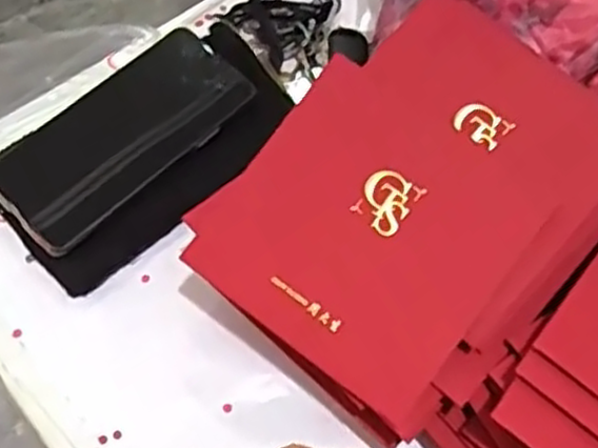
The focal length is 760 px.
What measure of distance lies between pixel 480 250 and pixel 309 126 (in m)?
0.109

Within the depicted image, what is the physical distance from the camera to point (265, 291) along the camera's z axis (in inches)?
15.34

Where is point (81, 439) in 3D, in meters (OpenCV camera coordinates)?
(-0.118, 0.116, 0.412)

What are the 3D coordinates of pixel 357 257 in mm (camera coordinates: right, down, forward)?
(30, 17, 388)

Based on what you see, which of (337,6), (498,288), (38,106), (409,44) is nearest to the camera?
(498,288)

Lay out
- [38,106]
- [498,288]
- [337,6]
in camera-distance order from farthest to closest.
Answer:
1. [337,6]
2. [38,106]
3. [498,288]

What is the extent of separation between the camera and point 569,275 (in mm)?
393

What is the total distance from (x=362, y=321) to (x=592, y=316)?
0.111 meters

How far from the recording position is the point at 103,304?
0.453 meters

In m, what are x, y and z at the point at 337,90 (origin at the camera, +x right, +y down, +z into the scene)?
(0.020, -0.071, 0.403)

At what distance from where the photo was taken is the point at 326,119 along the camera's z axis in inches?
15.74

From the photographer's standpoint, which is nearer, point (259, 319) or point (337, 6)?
point (259, 319)

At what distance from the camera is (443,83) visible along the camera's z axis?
1.328ft

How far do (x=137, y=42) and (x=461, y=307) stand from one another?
312 millimetres

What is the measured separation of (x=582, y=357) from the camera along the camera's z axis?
0.362 m

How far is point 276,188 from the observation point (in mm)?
399

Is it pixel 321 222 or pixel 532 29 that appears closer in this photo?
pixel 321 222

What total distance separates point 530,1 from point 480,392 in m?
0.217

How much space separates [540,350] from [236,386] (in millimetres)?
170

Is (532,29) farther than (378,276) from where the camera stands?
Yes

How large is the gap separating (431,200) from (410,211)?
0.040 ft

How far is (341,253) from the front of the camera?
1.275ft

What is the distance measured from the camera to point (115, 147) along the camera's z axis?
495 millimetres
